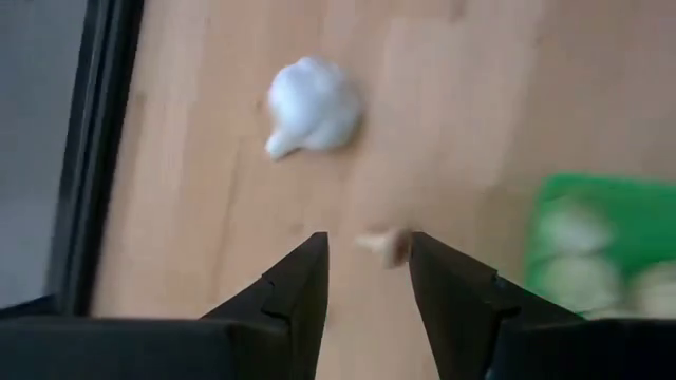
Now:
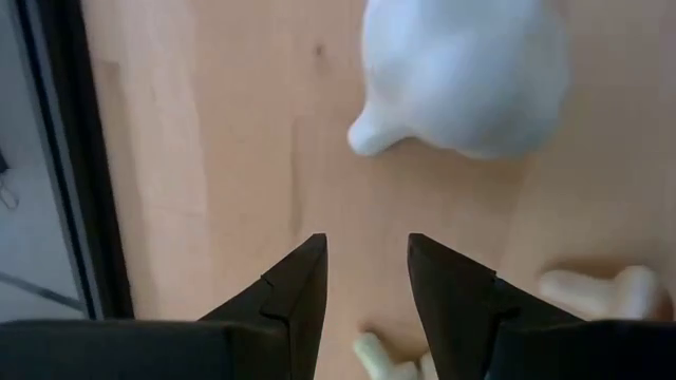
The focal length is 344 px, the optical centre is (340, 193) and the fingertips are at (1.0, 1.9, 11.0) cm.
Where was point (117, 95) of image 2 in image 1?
[139, 114]
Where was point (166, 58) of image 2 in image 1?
[176, 96]
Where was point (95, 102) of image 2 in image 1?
[123, 115]
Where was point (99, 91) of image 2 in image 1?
[128, 110]
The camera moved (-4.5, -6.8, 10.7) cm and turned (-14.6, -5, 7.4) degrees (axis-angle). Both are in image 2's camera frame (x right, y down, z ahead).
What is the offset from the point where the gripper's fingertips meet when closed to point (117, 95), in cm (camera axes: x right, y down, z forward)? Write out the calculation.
In image 1: (139, 114)
Lens distortion: small
Without the rotation = (139, 114) rotated by (14.6, 5, -7.4) degrees = (148, 48)
Disparity in y = 48 - 95 = -47 px
Pixels from centre = 48 - 193 = -145 px
Depth = (focal length * move down - pixels from centre * move ahead) / disparity = (344 * (-6.8) - (-145) * 10.7) / (-47) = (-2339.2 - (-1551.5)) / (-47) = -787.7 / (-47) = 16.8 cm
Right of the camera: about -11.1 cm
Down from the camera: about -4.9 cm
Offset = (right, down, depth) - fingertips = (-11.1, -4.9, 16.8) - (1.0, 1.9, 11.0) = (-12.1, -6.8, 5.8) cm
Between the fingers? no
